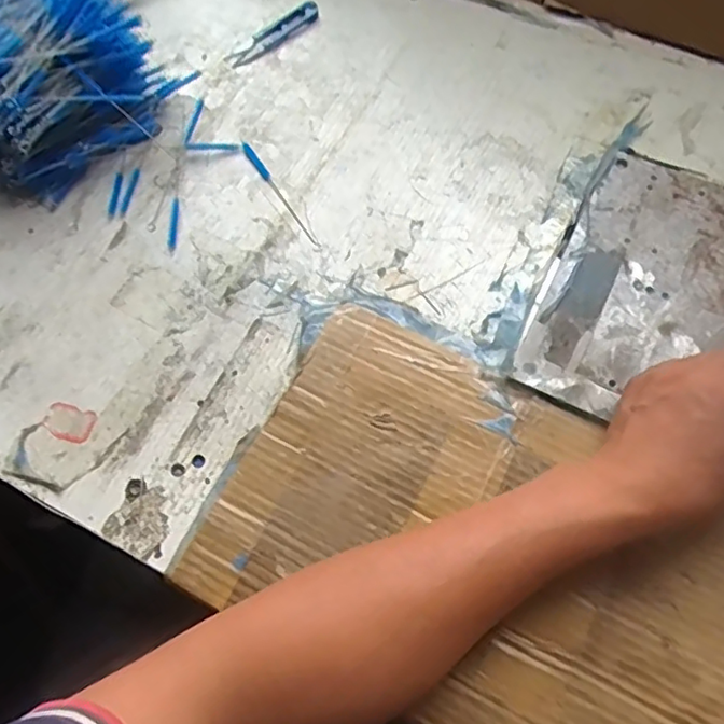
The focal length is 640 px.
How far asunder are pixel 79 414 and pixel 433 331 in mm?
259

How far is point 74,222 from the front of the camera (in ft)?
1.718

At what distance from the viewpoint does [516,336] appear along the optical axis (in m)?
0.461

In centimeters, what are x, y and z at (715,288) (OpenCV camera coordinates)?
(25.9, -5.4, 46.2)

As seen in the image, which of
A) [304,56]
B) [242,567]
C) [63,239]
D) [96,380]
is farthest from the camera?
[304,56]

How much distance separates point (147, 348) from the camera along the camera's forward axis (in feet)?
1.563

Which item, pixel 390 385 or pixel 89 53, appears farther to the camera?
pixel 89 53

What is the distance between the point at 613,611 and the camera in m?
0.386

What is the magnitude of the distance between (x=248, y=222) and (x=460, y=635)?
0.341 meters

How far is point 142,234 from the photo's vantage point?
51.6cm

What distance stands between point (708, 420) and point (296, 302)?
287mm

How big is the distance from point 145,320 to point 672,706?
42.0 cm

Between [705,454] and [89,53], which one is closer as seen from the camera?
[705,454]

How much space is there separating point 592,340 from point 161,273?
0.327m

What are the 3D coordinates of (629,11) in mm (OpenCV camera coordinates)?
(257, -337, 593)

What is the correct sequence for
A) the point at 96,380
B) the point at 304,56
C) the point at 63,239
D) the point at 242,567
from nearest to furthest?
the point at 242,567, the point at 96,380, the point at 63,239, the point at 304,56

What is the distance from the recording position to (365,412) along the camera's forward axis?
0.444 metres

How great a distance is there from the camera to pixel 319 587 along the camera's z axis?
13.27 inches

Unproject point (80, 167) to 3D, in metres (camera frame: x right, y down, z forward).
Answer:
(-0.235, -0.163, 0.533)

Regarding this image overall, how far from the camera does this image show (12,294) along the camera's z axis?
0.498 metres

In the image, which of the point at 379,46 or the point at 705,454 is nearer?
the point at 705,454

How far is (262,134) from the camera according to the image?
561 mm

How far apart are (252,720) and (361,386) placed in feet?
0.690
